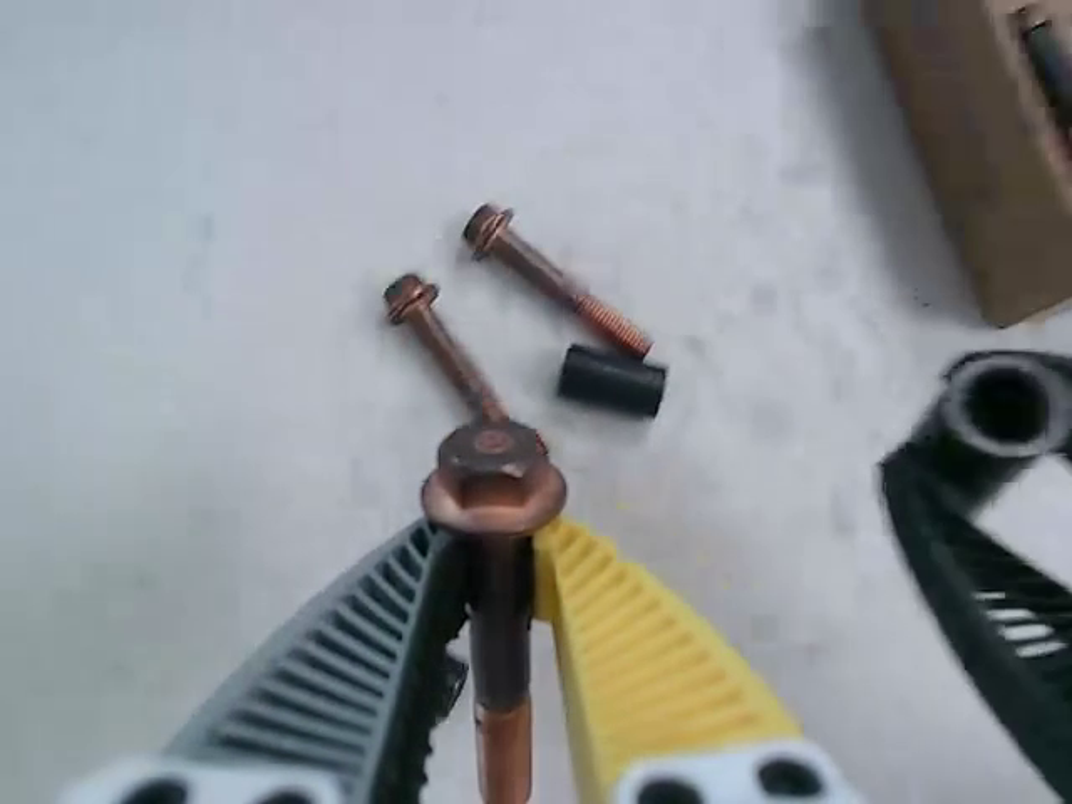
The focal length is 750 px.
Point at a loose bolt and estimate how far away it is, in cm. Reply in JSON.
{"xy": [439, 335], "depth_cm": 25.3}
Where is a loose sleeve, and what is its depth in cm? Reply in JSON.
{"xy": [612, 379], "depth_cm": 24.1}
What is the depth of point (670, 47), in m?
0.272
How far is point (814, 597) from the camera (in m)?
0.236
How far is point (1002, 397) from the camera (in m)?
0.118
